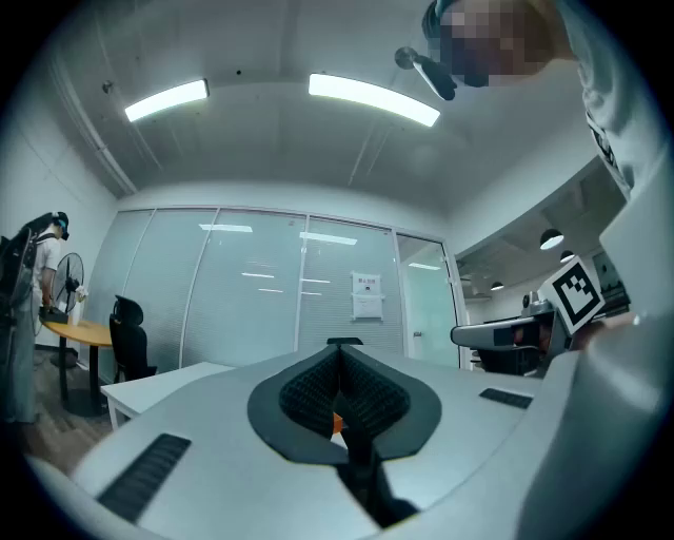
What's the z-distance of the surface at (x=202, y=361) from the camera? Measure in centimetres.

118.1 centimetres

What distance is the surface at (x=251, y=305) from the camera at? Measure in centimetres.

150.1 centimetres

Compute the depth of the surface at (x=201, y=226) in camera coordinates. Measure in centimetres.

166.1 centimetres

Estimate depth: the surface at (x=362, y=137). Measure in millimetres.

2251 millimetres

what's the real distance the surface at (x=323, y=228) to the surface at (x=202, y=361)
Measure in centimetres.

205.5 centimetres

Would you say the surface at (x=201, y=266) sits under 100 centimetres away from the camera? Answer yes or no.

no

